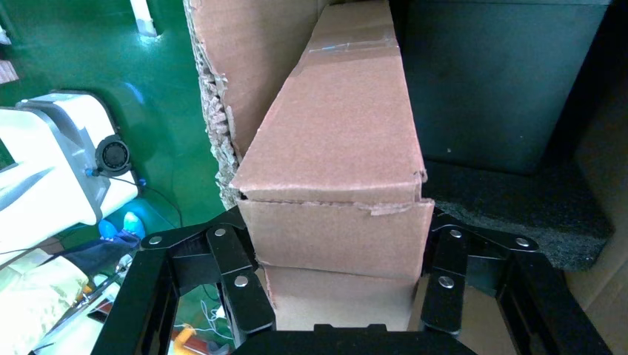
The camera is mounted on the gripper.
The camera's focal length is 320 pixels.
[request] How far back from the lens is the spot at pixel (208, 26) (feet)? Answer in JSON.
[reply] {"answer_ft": 0.6}
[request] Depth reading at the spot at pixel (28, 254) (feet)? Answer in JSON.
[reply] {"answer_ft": 4.9}
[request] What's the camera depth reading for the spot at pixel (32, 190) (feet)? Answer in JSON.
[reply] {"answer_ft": 4.5}
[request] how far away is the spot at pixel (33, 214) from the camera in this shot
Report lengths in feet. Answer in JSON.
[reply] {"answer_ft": 4.6}
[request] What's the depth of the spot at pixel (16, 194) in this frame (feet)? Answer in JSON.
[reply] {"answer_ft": 4.4}
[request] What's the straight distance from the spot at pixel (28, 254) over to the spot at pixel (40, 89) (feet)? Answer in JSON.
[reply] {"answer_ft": 2.9}
